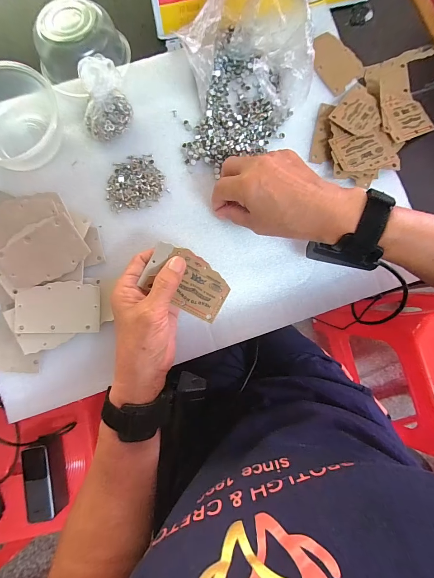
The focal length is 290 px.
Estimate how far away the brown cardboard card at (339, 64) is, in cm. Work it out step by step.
Opposite edges: (315, 38), (350, 83)
Actual size ~ 7.3 cm
Apparent size = sqrt((350 - 315)**2 + (83 - 38)**2) = 57 px
Distance from the camera = focal length * actual size / apparent size = 290 * 7.3 / 57 = 37.1 cm
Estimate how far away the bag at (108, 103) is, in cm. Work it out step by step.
Opposite edges: (89, 56), (115, 137)
Actual size ~ 9.7 cm
Apparent size = sqrt((115 - 89)**2 + (137 - 56)**2) = 85 px
Distance from the camera = focal length * actual size / apparent size = 290 * 9.7 / 85 = 33.1 cm
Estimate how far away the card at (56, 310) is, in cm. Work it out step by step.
Opposite edges: (14, 307), (100, 307)
Actual size ~ 9.4 cm
Apparent size = 100 - 14 = 86 px
Distance from the camera = focal length * actual size / apparent size = 290 * 9.4 / 86 = 31.7 cm
